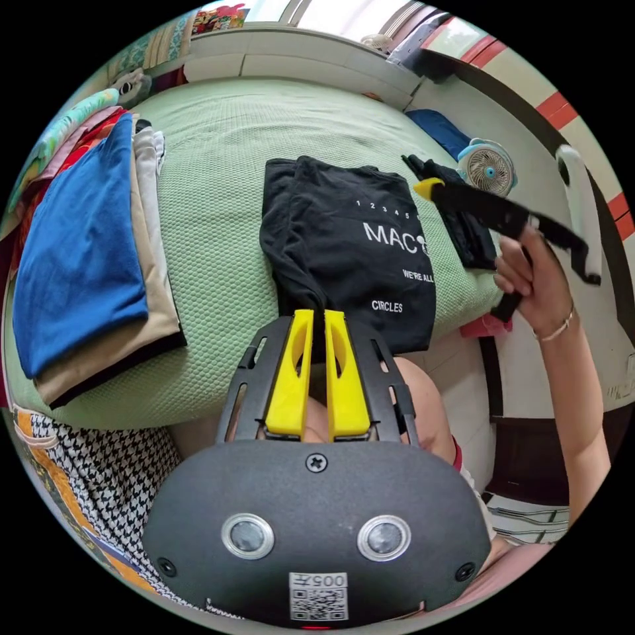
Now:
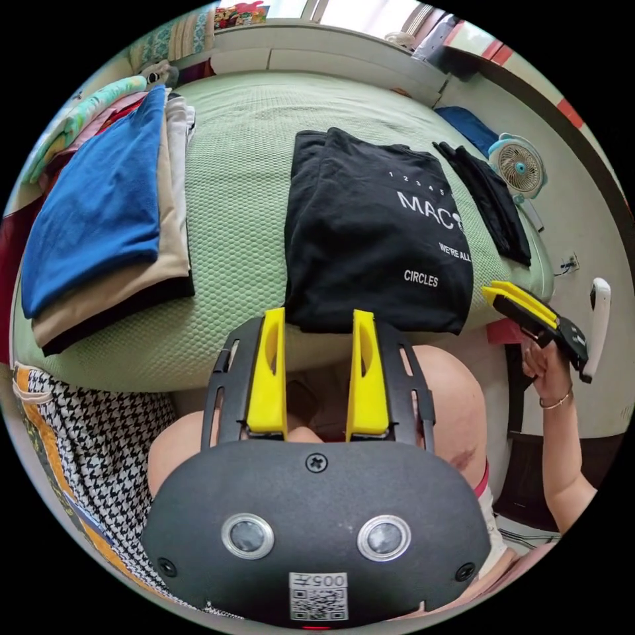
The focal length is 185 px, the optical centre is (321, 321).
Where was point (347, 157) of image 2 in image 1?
[316, 188]
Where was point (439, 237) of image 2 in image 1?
[403, 264]
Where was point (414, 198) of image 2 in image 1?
[379, 227]
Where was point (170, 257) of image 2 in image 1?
[161, 316]
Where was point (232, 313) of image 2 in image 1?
[222, 357]
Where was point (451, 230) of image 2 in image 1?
[415, 254]
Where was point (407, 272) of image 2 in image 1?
[374, 302]
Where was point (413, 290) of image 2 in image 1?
[381, 317]
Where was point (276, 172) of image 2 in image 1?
[248, 210]
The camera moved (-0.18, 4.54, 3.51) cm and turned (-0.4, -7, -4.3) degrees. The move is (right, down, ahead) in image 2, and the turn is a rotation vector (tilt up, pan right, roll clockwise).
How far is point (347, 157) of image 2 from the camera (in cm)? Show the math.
Match in image 1: (316, 188)
Lens distortion: too large to triangulate
Estimated depth ≈ 24.6 cm
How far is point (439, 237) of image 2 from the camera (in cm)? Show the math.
Match in image 1: (403, 264)
Lens distortion: too large to triangulate
Estimated depth ≈ 24.7 cm
